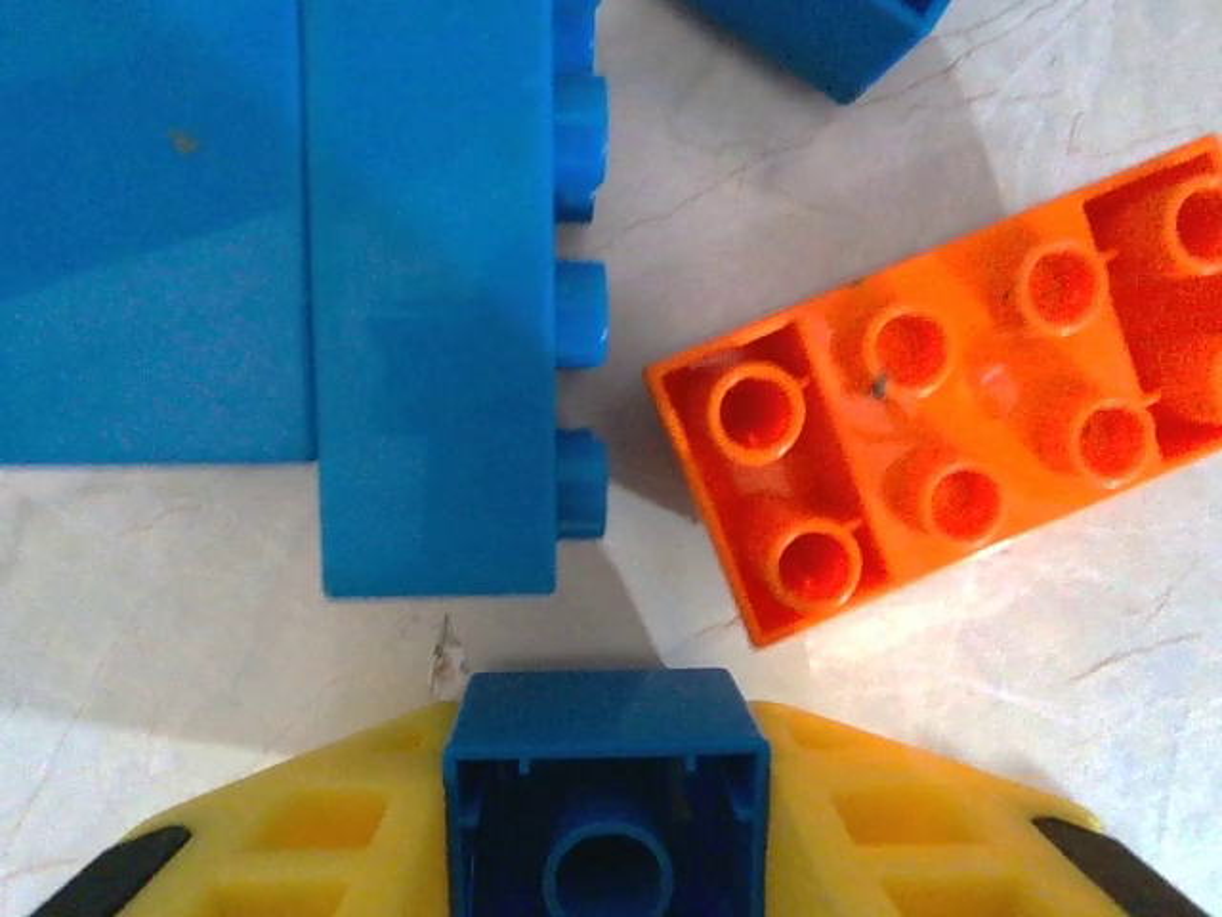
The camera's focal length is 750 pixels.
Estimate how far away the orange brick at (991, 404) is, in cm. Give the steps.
Real size ≈ 3.0 cm
Edge pixels: (929, 253), (1041, 524)
Size in pixels = √((1041 − 929)² + (524 − 253)²) = 293 px
Distance = focal length × real size / size in pixels = 750 × 3.0 / 293 = 7.7 cm
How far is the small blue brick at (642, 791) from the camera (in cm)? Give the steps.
Real size ≈ 3.2 cm
Edge pixels: (445, 791), (768, 791)
Size in pixels = 768 − 445 = 323 px
Distance = focal length × real size / size in pixels = 750 × 3.2 / 323 = 7.4 cm
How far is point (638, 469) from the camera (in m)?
0.094
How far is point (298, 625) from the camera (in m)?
0.093
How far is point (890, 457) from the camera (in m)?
0.076
